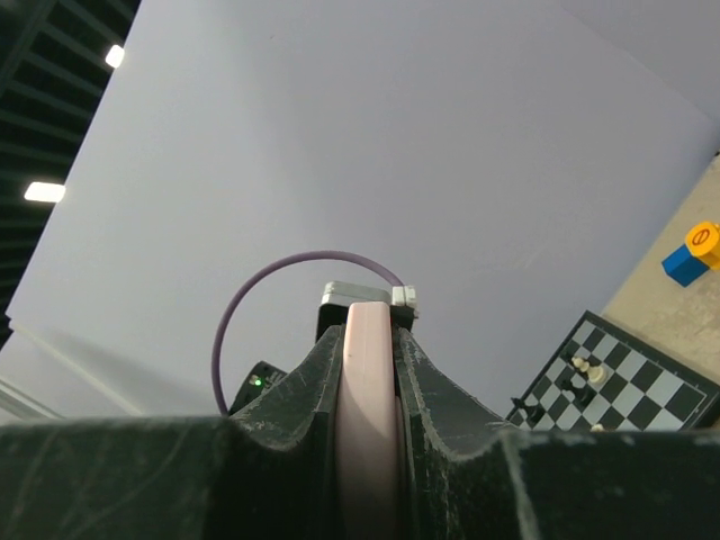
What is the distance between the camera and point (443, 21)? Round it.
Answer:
Roughly 76 cm from the viewpoint.
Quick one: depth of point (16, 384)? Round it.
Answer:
107 cm from the camera.
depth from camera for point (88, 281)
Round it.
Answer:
I'd say 97 cm.
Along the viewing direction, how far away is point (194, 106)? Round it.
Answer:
Roughly 86 cm.
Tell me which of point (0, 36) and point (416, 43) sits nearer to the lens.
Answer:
Point (416, 43) is the nearer one.
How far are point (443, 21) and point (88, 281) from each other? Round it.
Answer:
Around 81 cm, point to point.
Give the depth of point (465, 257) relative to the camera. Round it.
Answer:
Somewhere near 81 cm.
